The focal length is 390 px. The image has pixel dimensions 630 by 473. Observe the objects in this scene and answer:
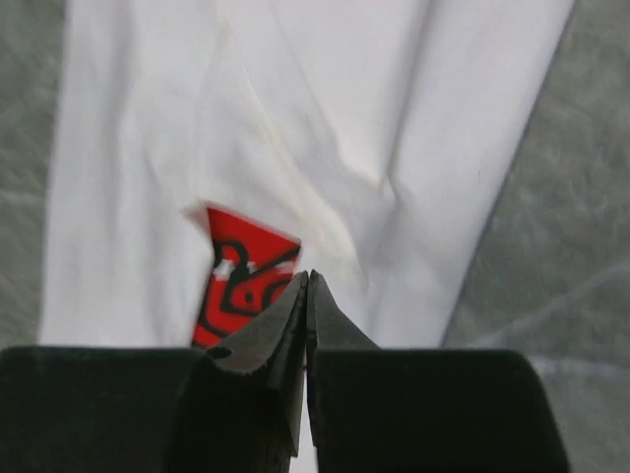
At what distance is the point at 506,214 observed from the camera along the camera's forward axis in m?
0.20

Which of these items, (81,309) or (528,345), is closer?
(528,345)

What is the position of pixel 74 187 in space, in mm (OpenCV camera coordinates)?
(-158, -30, 244)

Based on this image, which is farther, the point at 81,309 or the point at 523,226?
the point at 81,309

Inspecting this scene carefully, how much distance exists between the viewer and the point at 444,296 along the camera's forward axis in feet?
0.69

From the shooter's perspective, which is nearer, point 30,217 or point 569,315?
point 569,315

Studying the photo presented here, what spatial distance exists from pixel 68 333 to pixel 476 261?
0.28 meters

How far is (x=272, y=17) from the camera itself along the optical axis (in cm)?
19.4

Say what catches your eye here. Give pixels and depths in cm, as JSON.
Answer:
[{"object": "grey marble-pattern table", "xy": [581, 247], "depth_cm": 19.4}]

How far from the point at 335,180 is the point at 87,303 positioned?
7.84 inches

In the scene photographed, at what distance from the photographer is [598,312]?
0.20m

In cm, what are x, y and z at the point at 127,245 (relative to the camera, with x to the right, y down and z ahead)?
(-12.4, 0.7, 24.5)

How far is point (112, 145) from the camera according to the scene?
22.8 centimetres

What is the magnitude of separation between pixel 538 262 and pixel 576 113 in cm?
7.4

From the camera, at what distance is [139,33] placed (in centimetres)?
20.9

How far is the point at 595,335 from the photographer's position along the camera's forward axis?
202 mm

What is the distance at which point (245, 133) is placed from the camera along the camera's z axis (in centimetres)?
20.1

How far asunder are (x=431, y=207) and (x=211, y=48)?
0.14 m
